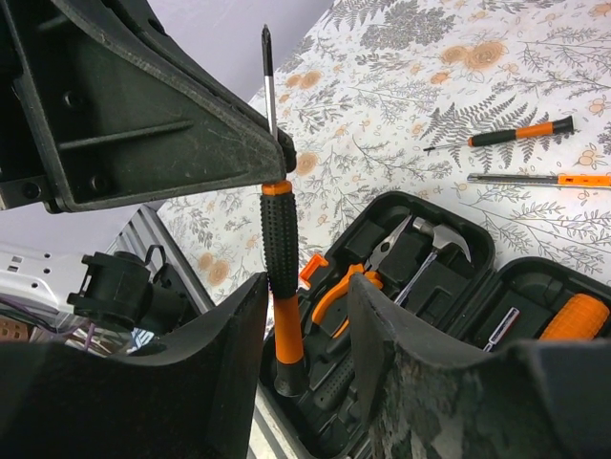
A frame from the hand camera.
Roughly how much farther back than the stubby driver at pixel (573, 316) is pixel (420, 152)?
Around 17.5 cm

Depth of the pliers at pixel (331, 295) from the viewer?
Around 39.1 cm

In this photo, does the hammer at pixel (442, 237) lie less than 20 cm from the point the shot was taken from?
Nope

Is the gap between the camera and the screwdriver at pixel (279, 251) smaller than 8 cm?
Nope

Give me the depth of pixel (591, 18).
Around 39.9 cm

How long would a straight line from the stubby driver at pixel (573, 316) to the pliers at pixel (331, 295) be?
Around 20.8 cm

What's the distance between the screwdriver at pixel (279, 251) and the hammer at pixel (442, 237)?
Around 25.7 cm

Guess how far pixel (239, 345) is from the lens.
Around 8.8 cm

